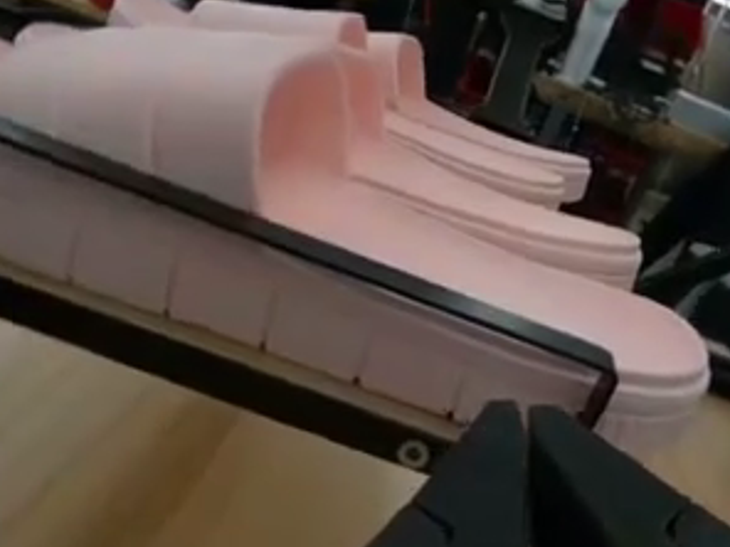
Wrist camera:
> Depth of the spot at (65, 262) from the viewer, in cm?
21.0
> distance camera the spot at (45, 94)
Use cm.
21.4
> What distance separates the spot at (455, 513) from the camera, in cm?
7.2
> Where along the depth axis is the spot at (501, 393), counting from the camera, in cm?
19.2
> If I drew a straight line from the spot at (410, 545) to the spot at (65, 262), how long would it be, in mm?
165
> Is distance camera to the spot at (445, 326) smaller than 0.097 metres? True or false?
false
